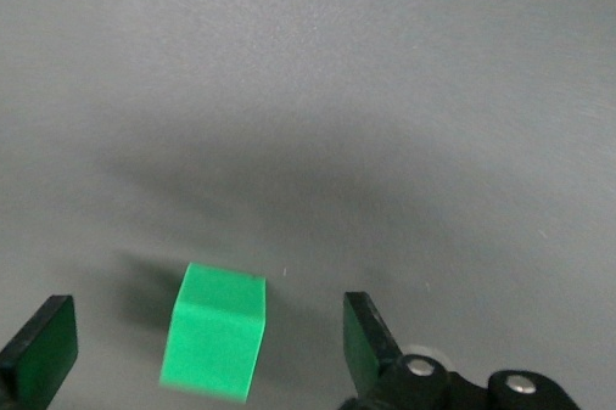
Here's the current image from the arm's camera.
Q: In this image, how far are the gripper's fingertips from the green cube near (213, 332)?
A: roughly 0.6 cm
